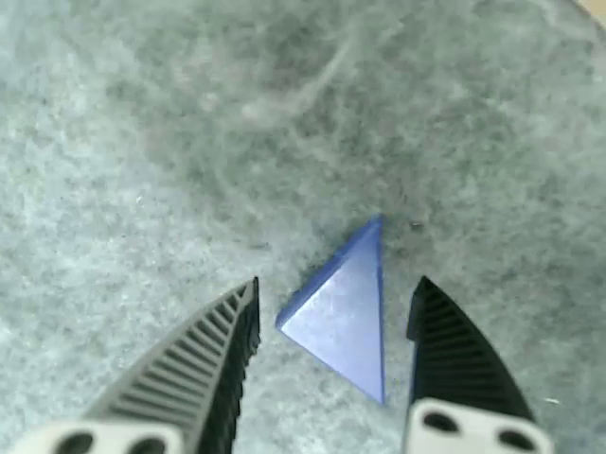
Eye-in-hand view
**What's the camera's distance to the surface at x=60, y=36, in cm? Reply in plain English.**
Maybe 11.1 cm.

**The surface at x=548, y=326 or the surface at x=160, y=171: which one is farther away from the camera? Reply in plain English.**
The surface at x=548, y=326 is the more distant one.

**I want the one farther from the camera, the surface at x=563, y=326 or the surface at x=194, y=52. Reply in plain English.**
The surface at x=563, y=326 is more distant.

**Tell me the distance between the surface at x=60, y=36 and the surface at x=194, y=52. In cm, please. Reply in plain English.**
The distance is about 3.5 cm.

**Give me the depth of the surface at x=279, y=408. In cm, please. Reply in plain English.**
16.0 cm.

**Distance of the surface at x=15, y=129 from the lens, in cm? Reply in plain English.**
Roughly 11.9 cm.

